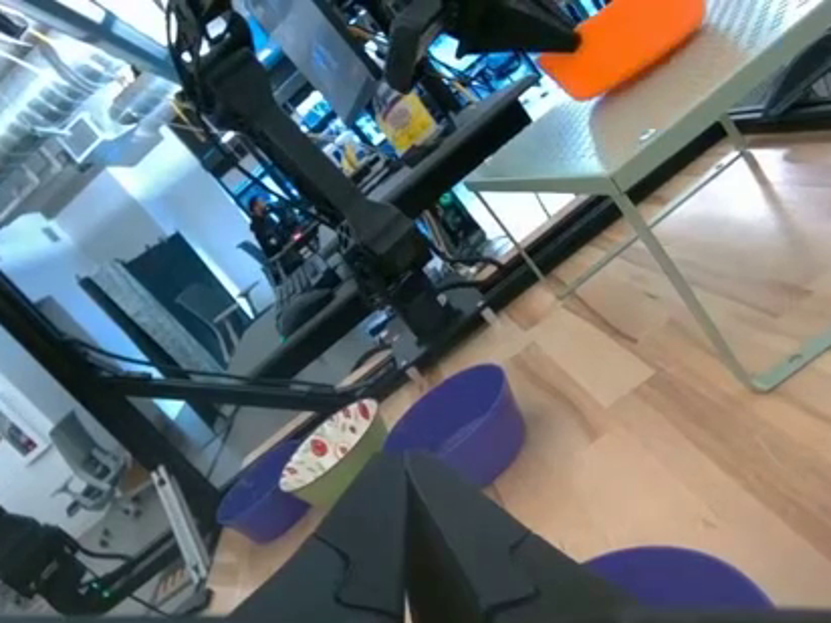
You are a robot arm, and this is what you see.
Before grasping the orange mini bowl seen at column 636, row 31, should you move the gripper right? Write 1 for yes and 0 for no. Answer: 1
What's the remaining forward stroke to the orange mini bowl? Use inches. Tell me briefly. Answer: 15.0 inches or so.
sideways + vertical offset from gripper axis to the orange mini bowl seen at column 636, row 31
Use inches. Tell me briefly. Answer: Move 7.1 inches to the right and 4.5 inches up.
